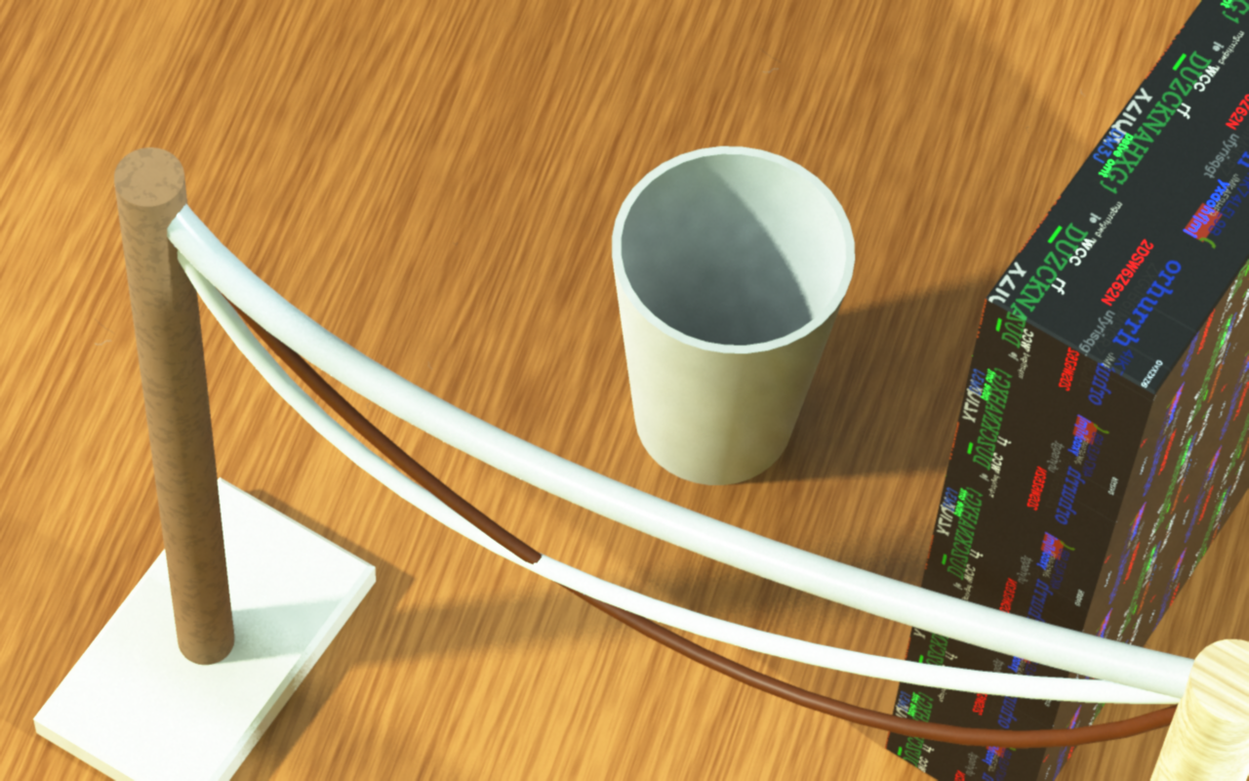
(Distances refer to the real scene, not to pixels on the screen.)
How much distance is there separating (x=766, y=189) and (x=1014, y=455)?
0.227m

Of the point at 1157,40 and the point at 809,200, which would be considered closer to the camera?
the point at 809,200

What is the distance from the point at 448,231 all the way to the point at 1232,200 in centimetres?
41.5

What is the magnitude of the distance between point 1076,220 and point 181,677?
0.393 meters

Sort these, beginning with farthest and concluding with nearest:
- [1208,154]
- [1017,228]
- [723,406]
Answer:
[1017,228], [723,406], [1208,154]

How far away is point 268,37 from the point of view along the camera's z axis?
59.37 inches

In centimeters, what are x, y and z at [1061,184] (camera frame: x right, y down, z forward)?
(16.3, -7.7, 148.8)

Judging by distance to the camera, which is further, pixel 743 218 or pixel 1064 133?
pixel 1064 133

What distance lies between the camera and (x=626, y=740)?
1368 mm

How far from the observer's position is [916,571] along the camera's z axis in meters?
1.405

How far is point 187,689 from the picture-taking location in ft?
4.446

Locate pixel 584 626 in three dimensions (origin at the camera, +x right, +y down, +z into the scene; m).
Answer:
(-0.014, 0.082, 1.389)

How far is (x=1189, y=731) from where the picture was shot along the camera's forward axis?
1.000 m

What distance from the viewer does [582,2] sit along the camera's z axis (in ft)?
4.991

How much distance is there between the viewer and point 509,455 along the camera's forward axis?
1114 mm

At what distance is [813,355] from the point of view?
4.420ft

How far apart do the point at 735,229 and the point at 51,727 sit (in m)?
0.291
